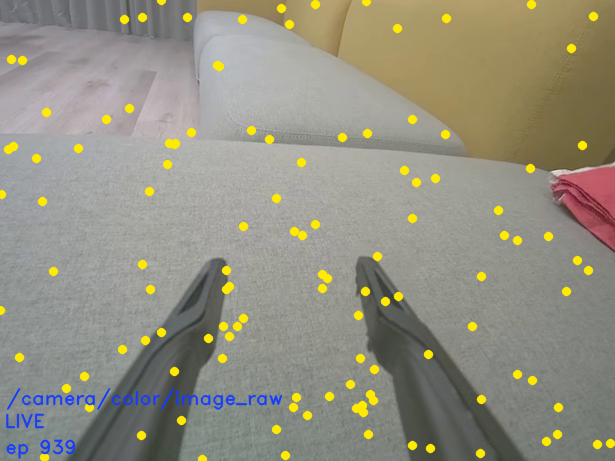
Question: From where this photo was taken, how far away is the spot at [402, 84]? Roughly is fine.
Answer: approx. 104 cm

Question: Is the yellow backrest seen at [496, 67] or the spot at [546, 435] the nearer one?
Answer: the spot at [546, 435]

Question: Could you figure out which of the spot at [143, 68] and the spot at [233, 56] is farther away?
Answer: the spot at [143, 68]

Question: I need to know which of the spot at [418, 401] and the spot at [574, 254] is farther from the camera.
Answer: the spot at [574, 254]

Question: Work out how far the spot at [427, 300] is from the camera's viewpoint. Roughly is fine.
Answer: approx. 22 cm

